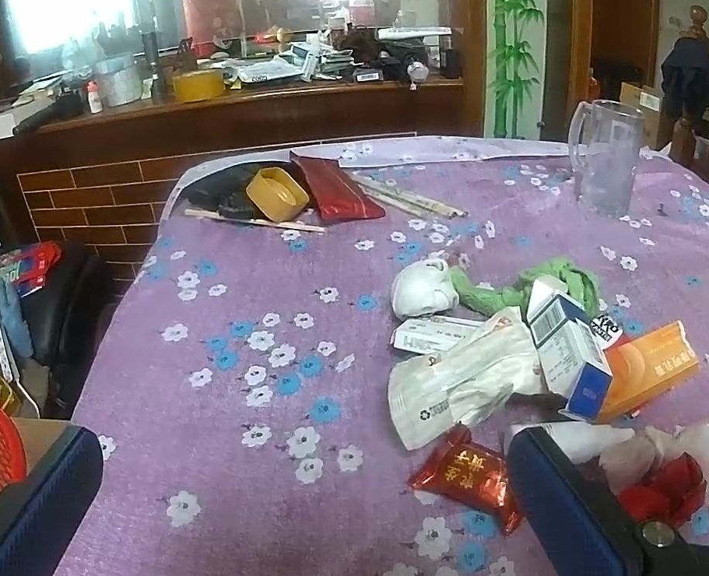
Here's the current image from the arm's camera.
### For this image, determine the depth of the spot at pixel (33,78). [millimetres] Leave out the unit.
982

### How far off is the spot at pixel (647,2) from whoever took this picture in millimetres? Leave out the unit.
3503

### I'm wondering how far the spot at pixel (319,61) is from the spot at pixel (498,26). [millimetres] Leave out the unit.
446

### What's the depth to the spot at pixel (498,26) in millimetres? Leave out the unit.
970

### Please estimate how far the spot at pixel (703,400) lies from the spot at pixel (647,2). [millimetres] Leave out the unit.
5100

### Tell me the distance between the spot at pixel (313,251) and the spot at pixel (438,505). [millimetres] Leave out the unit.
325

### Give me the range from the camera to the spot at pixel (438,505). [millimetres] Leave out the unit.
276

